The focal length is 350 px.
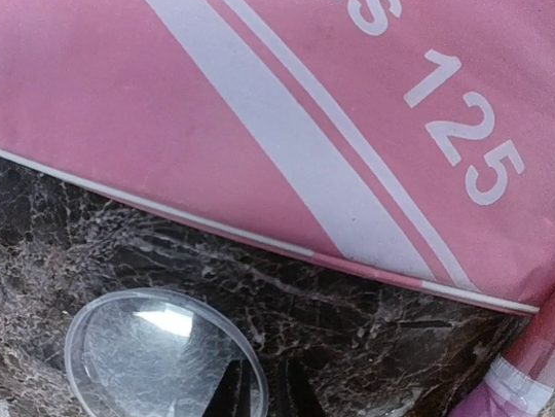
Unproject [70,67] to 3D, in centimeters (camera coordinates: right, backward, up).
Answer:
(-5.7, -8.0, 3.9)

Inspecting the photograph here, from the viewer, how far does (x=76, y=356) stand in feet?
0.332

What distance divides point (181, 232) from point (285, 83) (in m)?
0.048

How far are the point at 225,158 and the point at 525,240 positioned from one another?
87 mm

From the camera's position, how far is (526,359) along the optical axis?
0.258ft

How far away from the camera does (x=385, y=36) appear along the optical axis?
3.06 inches

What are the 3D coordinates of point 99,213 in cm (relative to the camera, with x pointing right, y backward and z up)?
(-5.2, -9.5, -0.2)

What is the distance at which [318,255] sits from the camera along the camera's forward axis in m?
0.087

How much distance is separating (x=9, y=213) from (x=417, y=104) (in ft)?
0.426

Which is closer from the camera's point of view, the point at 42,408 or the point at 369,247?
the point at 369,247

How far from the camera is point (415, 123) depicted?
0.082 metres

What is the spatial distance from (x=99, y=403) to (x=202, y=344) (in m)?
0.052

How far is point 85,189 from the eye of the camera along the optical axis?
3.70 inches

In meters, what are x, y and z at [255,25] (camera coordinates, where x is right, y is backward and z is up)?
(-0.005, -0.078, 0.045)

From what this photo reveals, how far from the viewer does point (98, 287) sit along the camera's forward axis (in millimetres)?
98

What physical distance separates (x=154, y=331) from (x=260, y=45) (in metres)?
0.086

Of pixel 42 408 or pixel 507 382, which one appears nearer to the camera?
pixel 507 382

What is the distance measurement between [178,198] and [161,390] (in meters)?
0.066

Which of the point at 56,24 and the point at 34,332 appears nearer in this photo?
the point at 56,24

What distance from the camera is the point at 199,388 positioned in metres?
0.101

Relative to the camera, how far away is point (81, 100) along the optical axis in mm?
82
